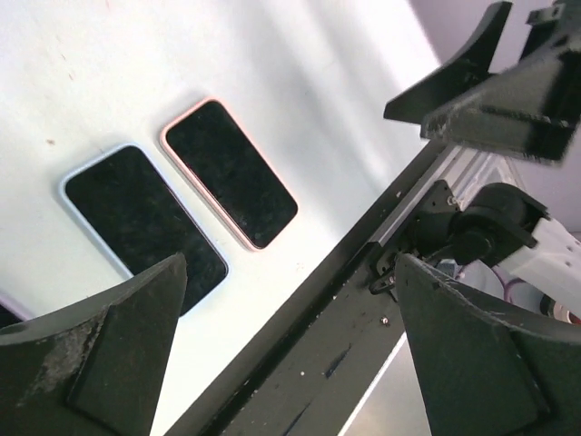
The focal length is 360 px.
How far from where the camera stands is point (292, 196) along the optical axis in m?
0.396

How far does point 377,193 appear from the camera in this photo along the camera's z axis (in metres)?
0.470

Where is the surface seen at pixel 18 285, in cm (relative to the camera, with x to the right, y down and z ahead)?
(-20.3, 4.8, 25.9)

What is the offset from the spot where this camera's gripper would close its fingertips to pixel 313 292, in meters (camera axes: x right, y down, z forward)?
(0.025, 0.064, 0.258)

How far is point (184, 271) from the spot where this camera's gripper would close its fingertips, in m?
0.044

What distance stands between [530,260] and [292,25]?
14.63 inches

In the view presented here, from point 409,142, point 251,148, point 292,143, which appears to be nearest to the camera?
point 251,148

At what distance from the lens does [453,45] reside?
59.8 cm

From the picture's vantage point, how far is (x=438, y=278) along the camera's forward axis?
0.111 meters

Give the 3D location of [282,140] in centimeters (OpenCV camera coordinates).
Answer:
(-1.2, -9.0, 39.5)

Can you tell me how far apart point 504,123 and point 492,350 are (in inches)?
7.02

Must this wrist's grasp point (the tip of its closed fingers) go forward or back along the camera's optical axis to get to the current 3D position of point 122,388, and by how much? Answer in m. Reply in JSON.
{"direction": "back", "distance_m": 0.055}

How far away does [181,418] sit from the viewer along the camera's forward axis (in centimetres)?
31.7

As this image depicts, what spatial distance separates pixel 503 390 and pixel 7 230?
0.315 m

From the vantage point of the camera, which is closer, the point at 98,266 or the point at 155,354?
the point at 155,354

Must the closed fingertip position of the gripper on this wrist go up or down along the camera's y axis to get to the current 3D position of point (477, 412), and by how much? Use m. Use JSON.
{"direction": "down", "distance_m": 0.027}

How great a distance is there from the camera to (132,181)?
0.297 meters

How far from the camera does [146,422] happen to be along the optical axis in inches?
4.30

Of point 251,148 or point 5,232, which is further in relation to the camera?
point 251,148

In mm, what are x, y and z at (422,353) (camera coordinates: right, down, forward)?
(43, 44, 117)

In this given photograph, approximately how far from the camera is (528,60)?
20.0 cm

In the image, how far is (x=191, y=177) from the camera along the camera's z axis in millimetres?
333

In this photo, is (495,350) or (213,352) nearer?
(495,350)

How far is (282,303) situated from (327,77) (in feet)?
0.909

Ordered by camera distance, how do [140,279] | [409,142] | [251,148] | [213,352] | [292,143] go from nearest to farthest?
[140,279] < [213,352] < [251,148] < [292,143] < [409,142]

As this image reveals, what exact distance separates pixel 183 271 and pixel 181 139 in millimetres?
212

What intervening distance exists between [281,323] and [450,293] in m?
0.303
